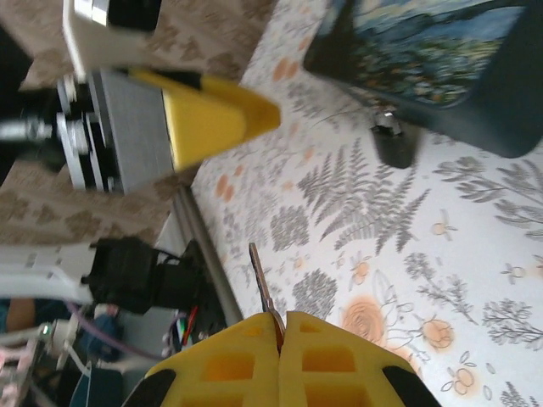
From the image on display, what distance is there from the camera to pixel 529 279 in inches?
6.70

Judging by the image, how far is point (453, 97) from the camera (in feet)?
0.500

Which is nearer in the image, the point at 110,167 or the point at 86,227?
the point at 110,167

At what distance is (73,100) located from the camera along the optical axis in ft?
0.562

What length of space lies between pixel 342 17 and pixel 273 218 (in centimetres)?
21.8

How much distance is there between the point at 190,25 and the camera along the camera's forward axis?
0.621m

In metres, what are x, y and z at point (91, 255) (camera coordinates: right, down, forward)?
(-0.225, 0.064, 0.404)

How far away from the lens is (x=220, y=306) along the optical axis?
1.377 ft

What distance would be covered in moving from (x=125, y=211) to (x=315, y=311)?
1.890 ft

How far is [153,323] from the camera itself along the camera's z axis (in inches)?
24.39

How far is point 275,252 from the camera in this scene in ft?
1.200

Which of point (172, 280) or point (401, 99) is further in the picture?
point (172, 280)

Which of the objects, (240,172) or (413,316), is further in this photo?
(240,172)

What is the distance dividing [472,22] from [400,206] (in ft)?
0.421

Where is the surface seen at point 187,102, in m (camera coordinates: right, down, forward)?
(-0.039, -0.045, 0.147)

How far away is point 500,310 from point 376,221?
0.345 ft

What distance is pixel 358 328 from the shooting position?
0.811ft

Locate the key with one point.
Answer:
[261,284]
